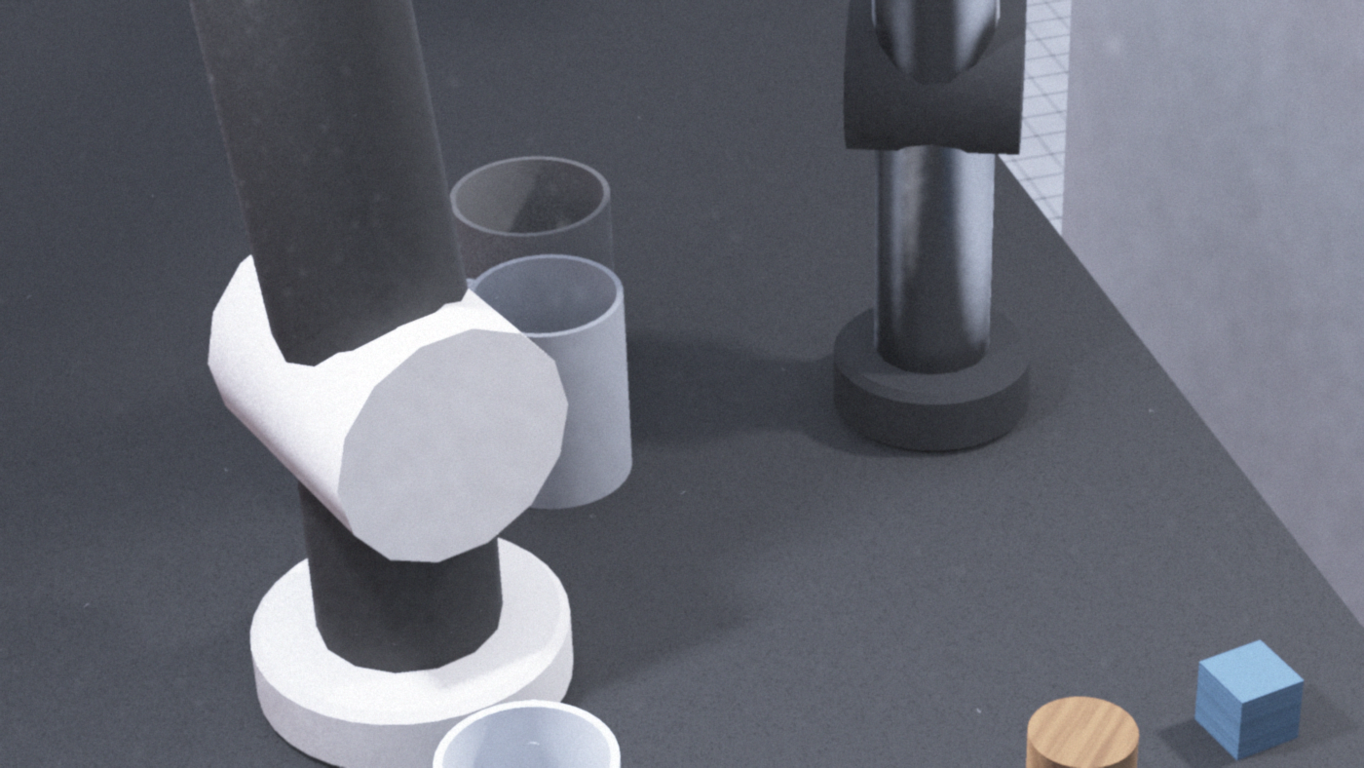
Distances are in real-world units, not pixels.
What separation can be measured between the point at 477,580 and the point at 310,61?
269 mm

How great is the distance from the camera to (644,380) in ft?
5.043

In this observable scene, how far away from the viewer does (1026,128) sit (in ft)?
11.689

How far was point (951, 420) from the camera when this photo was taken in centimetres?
146.0

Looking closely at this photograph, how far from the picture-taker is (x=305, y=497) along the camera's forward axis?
49.79 inches

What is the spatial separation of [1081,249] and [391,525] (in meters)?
1.344

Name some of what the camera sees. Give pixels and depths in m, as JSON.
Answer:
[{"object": "block", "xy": [1248, 700], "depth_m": 1.259}]

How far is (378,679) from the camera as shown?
4.213ft

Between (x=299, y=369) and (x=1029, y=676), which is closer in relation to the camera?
(x=299, y=369)

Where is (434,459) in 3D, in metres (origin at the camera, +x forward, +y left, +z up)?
(1.210, 0.100, -0.031)

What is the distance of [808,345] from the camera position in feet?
5.118

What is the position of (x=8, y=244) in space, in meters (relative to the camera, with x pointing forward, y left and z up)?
(1.675, 0.377, 0.078)

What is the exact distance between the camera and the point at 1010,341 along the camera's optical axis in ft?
4.895

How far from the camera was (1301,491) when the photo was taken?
2.122 m

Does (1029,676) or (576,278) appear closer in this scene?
(1029,676)

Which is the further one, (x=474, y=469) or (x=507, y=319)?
(x=507, y=319)

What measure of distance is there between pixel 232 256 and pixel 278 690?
0.427 m

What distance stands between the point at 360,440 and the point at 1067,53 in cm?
264.4
